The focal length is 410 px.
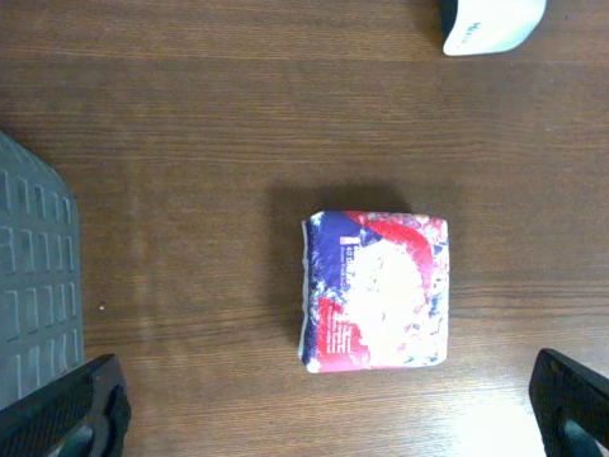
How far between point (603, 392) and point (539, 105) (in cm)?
44.2

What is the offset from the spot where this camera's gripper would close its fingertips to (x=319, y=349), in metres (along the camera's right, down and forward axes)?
(0.007, 0.066, 0.243)

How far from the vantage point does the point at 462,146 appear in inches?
16.45

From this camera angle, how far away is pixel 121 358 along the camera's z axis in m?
0.38

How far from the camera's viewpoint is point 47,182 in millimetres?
332

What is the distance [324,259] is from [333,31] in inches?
9.41

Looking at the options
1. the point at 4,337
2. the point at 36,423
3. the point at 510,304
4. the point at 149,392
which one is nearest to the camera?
the point at 36,423

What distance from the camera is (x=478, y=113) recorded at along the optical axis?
422mm

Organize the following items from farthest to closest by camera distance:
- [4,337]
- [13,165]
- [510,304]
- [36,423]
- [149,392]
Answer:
[510,304] > [149,392] > [13,165] > [4,337] > [36,423]

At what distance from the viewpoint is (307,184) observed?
1.323 ft

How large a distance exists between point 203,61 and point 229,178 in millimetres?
117

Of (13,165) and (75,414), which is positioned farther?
(13,165)

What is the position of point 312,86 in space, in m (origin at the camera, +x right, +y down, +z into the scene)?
(0.009, -0.141, 0.411)

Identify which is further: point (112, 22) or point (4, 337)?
point (112, 22)

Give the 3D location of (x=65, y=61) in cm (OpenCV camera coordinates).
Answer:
(-22.2, -15.6, 39.6)

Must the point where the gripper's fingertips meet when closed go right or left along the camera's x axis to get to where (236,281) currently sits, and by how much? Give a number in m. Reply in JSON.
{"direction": "left", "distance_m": 0.068}

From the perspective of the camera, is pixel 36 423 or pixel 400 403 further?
pixel 400 403

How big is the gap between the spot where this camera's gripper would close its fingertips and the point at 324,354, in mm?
253

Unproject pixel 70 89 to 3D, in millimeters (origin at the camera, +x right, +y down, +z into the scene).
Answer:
(-217, -129, 395)

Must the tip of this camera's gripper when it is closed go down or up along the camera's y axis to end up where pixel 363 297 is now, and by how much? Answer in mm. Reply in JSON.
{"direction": "down", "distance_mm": 23}

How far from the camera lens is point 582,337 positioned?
41.1 cm

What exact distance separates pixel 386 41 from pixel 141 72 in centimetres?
24.5

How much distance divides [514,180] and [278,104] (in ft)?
0.84

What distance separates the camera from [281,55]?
0.41m

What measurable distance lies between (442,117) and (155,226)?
11.96 inches

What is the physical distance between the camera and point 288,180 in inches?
15.83

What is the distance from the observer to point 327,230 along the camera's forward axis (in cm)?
34.8
